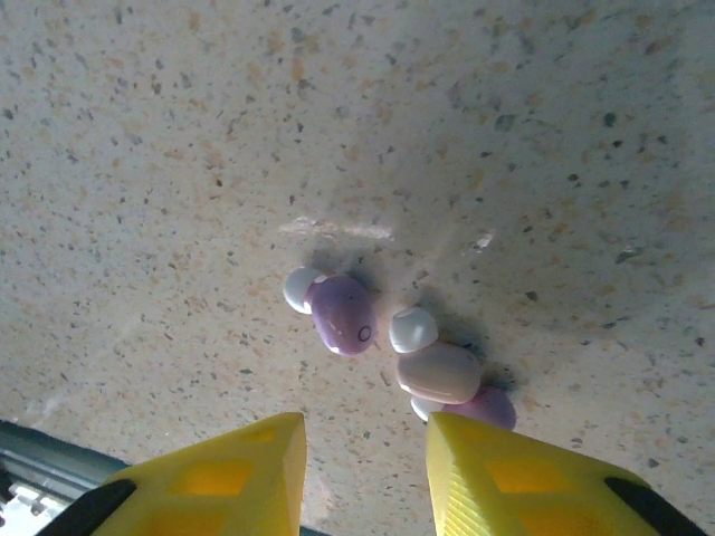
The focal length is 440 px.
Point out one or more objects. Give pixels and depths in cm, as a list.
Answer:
- pinkish earbud (439, 373): 11.0 cm
- lilac earbud (343, 314): 10.7 cm

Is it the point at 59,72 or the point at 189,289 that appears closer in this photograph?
the point at 59,72

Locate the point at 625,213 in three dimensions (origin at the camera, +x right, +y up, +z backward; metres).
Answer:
(0.051, 0.011, -0.084)

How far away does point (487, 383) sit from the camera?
0.118m

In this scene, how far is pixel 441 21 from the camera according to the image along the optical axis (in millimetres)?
79

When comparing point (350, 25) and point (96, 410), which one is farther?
point (96, 410)

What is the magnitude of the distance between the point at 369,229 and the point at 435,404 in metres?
0.050

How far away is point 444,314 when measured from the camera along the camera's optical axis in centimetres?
11.2

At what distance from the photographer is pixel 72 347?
198mm

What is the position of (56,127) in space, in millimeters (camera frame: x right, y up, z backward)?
(-90, 43, -129)

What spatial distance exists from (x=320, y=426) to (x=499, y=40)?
131 mm

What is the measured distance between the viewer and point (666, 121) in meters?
0.074

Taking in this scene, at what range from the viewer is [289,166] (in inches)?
4.18

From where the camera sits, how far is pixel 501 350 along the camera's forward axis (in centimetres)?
11.1

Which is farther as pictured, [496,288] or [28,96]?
[28,96]

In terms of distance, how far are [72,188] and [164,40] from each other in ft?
0.221

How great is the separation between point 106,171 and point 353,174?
8.1 cm

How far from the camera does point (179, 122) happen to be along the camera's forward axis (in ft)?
0.366
